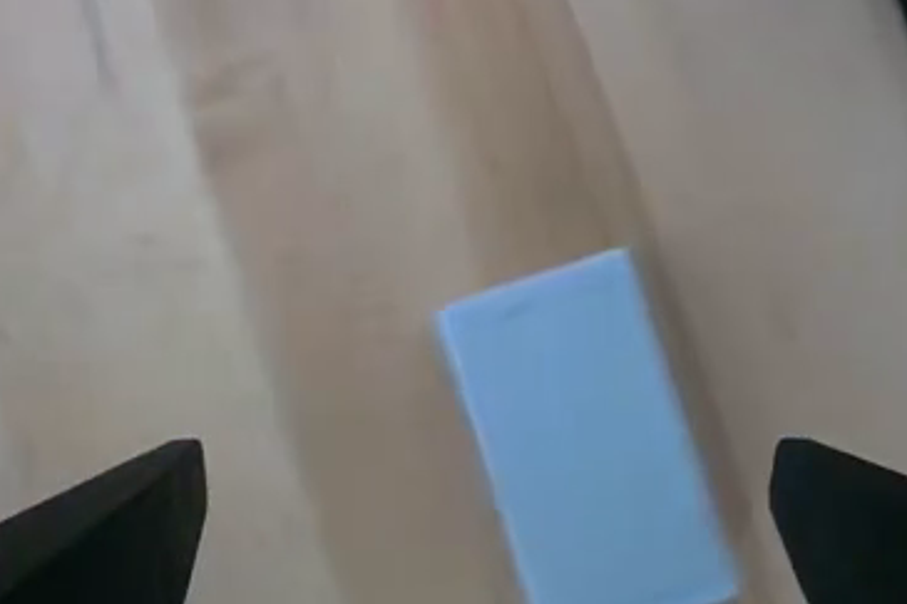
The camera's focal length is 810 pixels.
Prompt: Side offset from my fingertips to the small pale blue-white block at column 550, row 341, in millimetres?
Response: Right: 10 millimetres

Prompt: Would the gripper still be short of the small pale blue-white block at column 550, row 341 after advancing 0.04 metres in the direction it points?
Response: Nope

